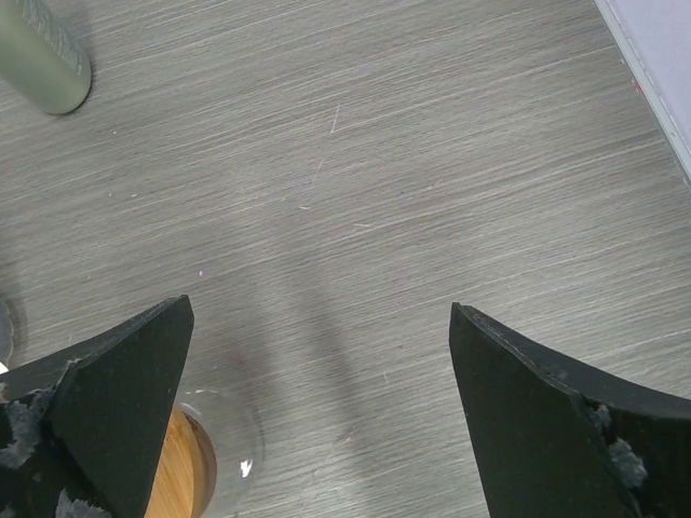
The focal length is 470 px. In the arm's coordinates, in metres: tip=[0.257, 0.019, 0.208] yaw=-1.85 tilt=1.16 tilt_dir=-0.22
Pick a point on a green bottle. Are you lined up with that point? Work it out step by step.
Green bottle: pixel (10, 31)
Where the gripper would land, going straight down: (358, 358)
Offset right in the picture ≈ -0.236 m
Offset up in the picture ≈ 0.220 m
Picture right, in the arm's axes = (cos(yaw), sin(yaw)) = (cos(-1.85), sin(-1.85)) = (-0.276, -0.961)
Picture up, in the arm's axes = (-sin(yaw), cos(yaw)) = (0.961, -0.276)
Move = offset right * picture right + offset up * picture up = -0.236 * (-0.276, -0.961) + 0.220 * (0.961, -0.276) = (0.277, 0.166) m
Goal = tip + move = (0.257, 0.019) + (0.277, 0.166) = (0.534, 0.185) m
Length of the move = sqrt(0.277^2 + 0.166^2) = 0.323 m
Lined up (within 0.02 m)? 0.323 >= 0.02, so no
